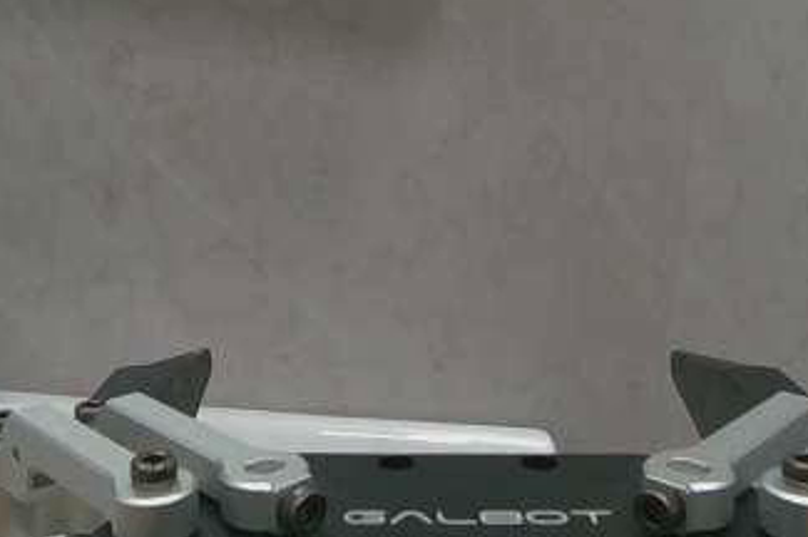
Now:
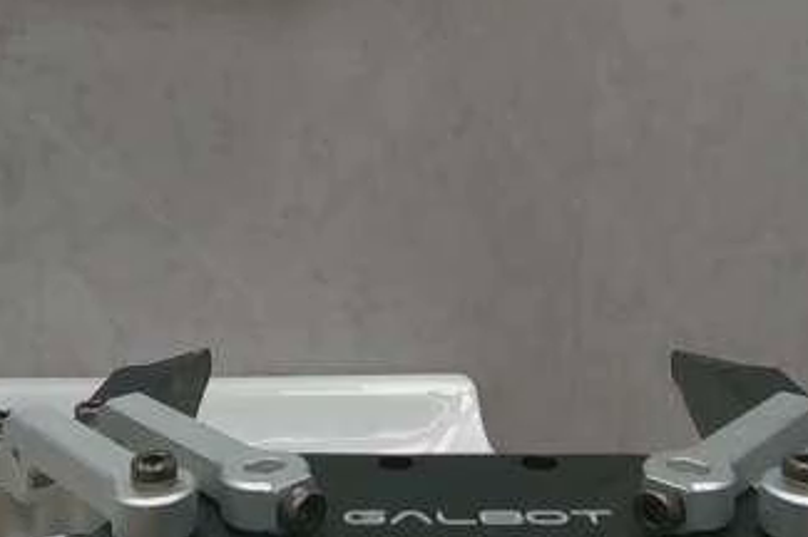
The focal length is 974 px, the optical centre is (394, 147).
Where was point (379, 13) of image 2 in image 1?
[480, 61]
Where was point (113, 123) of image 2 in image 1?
[213, 154]
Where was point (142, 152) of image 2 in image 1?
[240, 185]
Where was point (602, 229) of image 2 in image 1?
[692, 292]
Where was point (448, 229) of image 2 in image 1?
[536, 281]
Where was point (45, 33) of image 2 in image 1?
[155, 63]
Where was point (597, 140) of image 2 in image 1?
[692, 201]
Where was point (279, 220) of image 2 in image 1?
[368, 260]
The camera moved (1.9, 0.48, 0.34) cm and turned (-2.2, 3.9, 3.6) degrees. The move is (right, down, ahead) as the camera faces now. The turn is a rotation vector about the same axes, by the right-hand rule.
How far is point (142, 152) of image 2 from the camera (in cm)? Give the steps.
In image 1: (240, 185)
Lens distortion: small
Without the rotation = (240, 185) rotated by (2.2, -3.9, -3.6) degrees = (173, 160)
Disparity in x = 173 - 142 = 31 px
Pixels from centre = 173 - 394 = -221 px
Depth = (focal length * move right - pixels from centre * move ahead) / disparity = (974 * 1.9 - (-221) * 0.34) / 31 = (1850.6 - (-75.14)) / 31 = 1925.74 / 31 = 62.1 cm
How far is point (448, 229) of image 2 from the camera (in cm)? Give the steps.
In image 1: (536, 281)
Lens distortion: small
Without the rotation = (536, 281) rotated by (2.2, -3.9, -3.6) degrees = (475, 235)
Disparity in x = 475 - 448 = 27 px
Pixels from centre = 475 - 394 = 81 px
Depth = (focal length * move right - pixels from centre * move ahead) / disparity = (974 * 1.9 - 81 * 0.34) / 27 = (1850.6 - 27.54) / 27 = 1823.06 / 27 = 67.5 cm
